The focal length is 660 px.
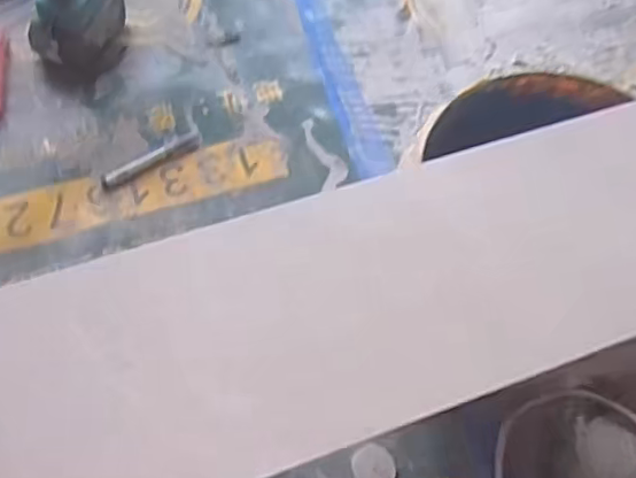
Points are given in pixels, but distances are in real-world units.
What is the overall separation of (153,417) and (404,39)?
0.643 meters

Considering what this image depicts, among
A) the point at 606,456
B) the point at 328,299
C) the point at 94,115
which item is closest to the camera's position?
the point at 328,299

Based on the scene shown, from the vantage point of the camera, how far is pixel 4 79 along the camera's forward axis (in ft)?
2.515

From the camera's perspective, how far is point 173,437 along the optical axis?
0.397m

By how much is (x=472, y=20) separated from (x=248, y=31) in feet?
0.989

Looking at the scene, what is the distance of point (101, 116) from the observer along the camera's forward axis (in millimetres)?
775

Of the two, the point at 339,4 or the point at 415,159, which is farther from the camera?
the point at 339,4

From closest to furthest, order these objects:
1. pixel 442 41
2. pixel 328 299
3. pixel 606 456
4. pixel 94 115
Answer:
1. pixel 328 299
2. pixel 606 456
3. pixel 94 115
4. pixel 442 41

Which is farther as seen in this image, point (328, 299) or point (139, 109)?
point (139, 109)

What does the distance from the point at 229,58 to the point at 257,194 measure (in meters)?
0.200

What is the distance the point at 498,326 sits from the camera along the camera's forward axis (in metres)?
0.491

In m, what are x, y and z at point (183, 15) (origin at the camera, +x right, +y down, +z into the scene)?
(-0.183, -0.304, 0.856)

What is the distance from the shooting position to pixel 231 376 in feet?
1.402

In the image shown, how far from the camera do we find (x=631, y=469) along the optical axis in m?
0.703

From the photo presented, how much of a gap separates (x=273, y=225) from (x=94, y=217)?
33.0cm

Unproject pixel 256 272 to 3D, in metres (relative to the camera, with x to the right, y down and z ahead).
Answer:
(-0.045, 0.023, 0.475)

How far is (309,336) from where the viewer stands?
1.535 ft

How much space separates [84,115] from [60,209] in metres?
0.128

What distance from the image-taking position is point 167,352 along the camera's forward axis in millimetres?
416

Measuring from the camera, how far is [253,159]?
2.577ft

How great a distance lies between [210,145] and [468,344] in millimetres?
424

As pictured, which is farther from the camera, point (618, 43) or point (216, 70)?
point (618, 43)

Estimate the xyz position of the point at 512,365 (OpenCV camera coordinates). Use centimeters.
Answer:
(12.7, 8.3, 47.5)
